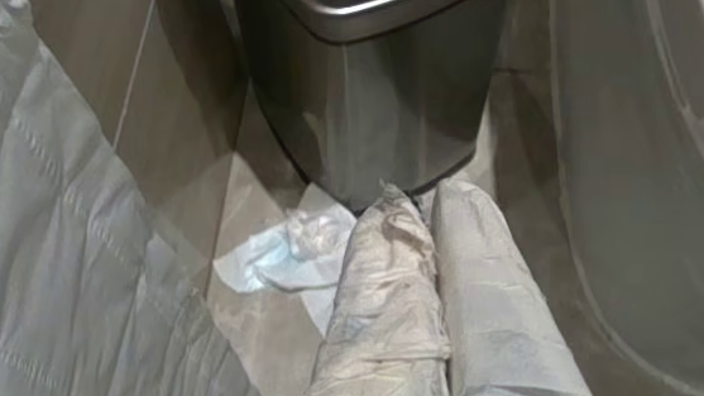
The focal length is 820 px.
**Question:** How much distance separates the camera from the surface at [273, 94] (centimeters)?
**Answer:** It's about 71.7 cm away.

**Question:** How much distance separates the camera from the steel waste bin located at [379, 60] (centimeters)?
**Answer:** It's about 60.1 cm away.

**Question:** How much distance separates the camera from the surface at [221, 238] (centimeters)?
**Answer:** It's about 81.7 cm away.

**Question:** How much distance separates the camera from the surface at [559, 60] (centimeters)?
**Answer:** It's about 89.1 cm away.

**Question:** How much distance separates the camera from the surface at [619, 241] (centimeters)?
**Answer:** It's about 72.8 cm away.

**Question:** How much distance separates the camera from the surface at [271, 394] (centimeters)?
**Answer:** It's about 73.8 cm away.

